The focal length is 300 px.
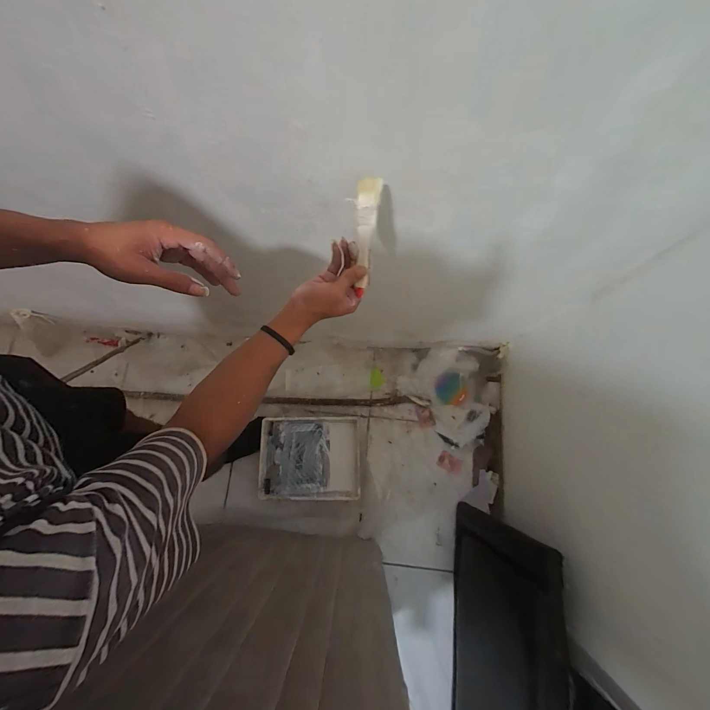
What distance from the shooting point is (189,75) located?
12.76 inches

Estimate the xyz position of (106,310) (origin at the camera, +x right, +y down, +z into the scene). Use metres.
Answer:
(-0.801, -0.143, 0.983)

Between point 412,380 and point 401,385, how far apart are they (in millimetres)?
46

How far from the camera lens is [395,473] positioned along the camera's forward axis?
3.597 feet

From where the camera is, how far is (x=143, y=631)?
449mm

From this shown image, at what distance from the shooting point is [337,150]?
1.329ft

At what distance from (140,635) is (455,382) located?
1034 mm

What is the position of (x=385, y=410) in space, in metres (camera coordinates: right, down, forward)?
(0.119, 0.212, 1.170)

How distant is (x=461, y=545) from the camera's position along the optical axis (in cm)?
97.7

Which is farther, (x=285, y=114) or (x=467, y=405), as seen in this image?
(x=467, y=405)

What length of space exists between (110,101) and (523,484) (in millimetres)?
1297

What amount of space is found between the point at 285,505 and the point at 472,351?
2.803 feet

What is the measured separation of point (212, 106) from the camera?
1.166 feet

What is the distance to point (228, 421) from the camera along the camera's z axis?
0.40 m

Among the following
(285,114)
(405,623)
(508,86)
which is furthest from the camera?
(405,623)

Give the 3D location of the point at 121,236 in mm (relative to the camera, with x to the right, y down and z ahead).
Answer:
(-227, -115, 297)

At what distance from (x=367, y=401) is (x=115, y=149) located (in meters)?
0.95

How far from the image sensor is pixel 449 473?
110.4 cm

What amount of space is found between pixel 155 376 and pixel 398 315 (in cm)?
94.2

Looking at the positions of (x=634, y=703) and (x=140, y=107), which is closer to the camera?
(x=140, y=107)

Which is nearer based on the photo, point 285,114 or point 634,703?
point 285,114

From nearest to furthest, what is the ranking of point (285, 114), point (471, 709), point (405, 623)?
point (285, 114) < point (471, 709) < point (405, 623)

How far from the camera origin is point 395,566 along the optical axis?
1.05 meters
